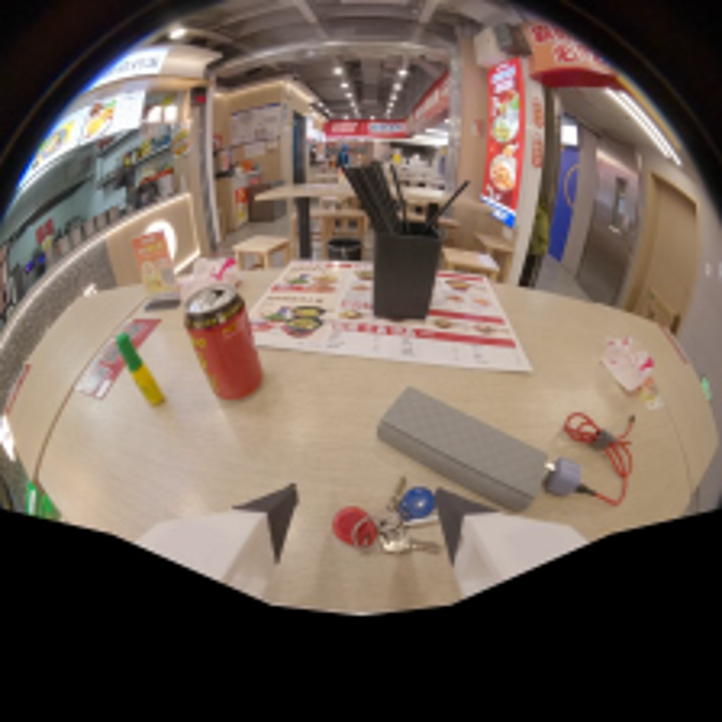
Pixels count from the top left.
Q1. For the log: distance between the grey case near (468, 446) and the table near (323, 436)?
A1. About 13.2 cm.

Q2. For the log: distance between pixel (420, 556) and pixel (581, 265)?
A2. About 401.1 cm.

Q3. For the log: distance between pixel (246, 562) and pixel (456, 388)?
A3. About 28.2 cm.

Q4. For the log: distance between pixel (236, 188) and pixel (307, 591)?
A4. About 420.0 cm.

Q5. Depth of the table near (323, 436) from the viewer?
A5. About 25.8 cm.

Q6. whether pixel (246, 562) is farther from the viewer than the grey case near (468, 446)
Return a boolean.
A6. False

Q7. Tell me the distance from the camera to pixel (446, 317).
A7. About 41.3 cm.

